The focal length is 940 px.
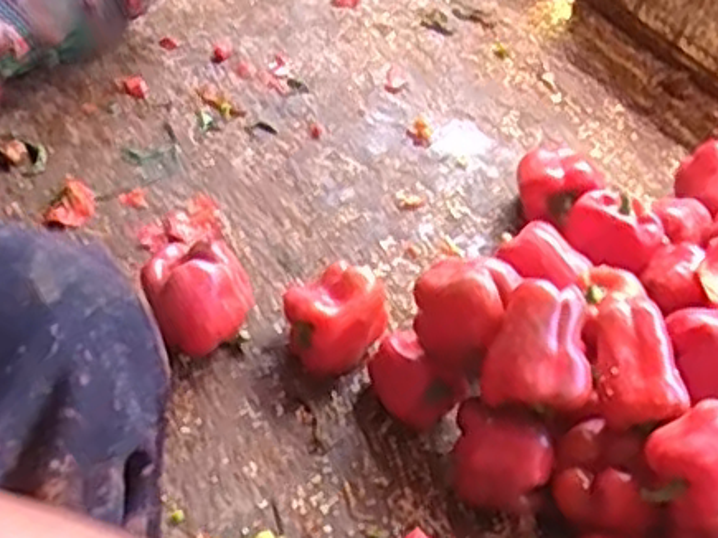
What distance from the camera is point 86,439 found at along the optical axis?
0.332 meters

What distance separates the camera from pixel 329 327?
0.850 m

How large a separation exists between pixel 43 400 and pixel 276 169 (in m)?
0.809

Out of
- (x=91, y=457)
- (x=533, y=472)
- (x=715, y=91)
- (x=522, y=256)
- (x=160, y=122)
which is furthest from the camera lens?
(x=715, y=91)

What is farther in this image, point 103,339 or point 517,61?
point 517,61

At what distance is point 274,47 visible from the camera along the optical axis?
1350 millimetres

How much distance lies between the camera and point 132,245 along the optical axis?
1.021 metres

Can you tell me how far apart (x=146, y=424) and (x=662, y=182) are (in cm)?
96.2

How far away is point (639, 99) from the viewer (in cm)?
131.4

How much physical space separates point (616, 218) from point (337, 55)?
0.552 m

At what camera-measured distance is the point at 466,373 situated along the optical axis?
82.4 cm

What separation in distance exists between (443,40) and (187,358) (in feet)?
2.334

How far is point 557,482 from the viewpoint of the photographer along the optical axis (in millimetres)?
765

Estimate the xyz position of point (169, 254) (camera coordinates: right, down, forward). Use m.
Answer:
(-0.177, -0.013, 0.883)

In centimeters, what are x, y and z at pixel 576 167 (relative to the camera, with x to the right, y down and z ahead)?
(23.9, -11.1, 102.3)

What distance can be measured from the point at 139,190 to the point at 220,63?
0.291 m

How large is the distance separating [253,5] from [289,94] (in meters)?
0.272

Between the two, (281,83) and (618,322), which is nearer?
(618,322)

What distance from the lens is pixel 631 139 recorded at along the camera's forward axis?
48.85 inches

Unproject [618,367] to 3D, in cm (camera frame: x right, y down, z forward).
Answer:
(21.0, 8.0, 75.5)

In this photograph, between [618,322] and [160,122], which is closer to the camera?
[618,322]

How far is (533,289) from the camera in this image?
770mm

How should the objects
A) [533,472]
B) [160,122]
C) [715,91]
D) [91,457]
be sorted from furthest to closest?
1. [715,91]
2. [160,122]
3. [533,472]
4. [91,457]
